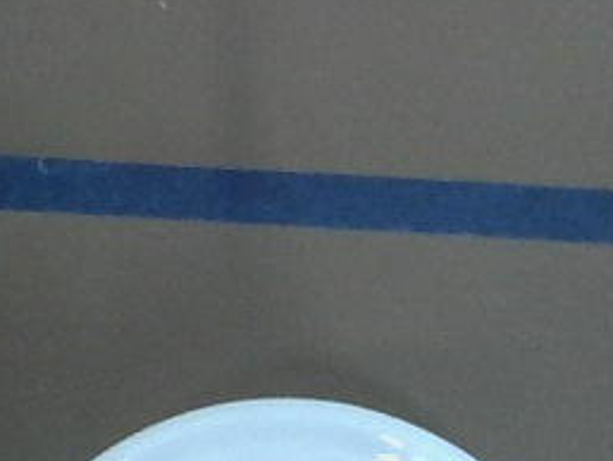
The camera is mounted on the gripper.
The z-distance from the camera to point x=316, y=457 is 19.2 centimetres.
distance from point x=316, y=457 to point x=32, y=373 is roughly 5.1 centimetres
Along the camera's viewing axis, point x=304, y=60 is 19.7 centimetres out.
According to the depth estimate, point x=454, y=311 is 19.5 centimetres from the camera.
